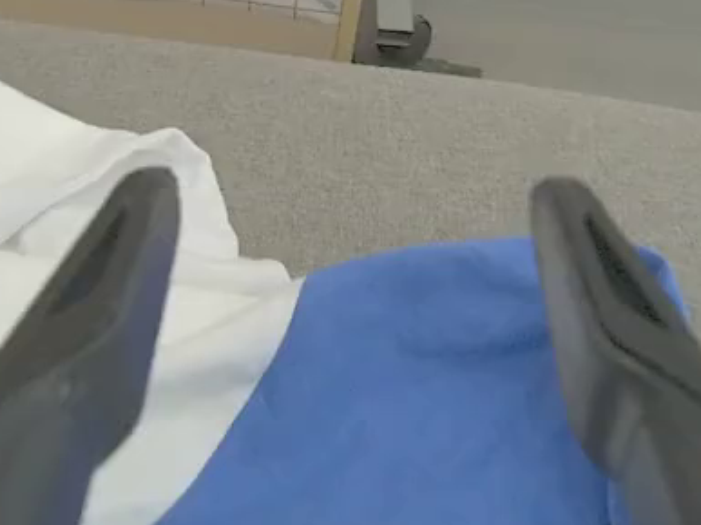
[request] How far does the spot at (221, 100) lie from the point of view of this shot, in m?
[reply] 0.373 metres.
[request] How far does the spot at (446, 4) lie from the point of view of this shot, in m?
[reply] 1.199 metres.
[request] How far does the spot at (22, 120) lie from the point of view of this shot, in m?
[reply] 0.318 metres.
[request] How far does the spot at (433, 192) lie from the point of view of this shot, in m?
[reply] 0.351 metres.
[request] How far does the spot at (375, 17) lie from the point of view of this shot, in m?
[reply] 0.928 metres.
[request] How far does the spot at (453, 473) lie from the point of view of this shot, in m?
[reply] 0.271 metres.
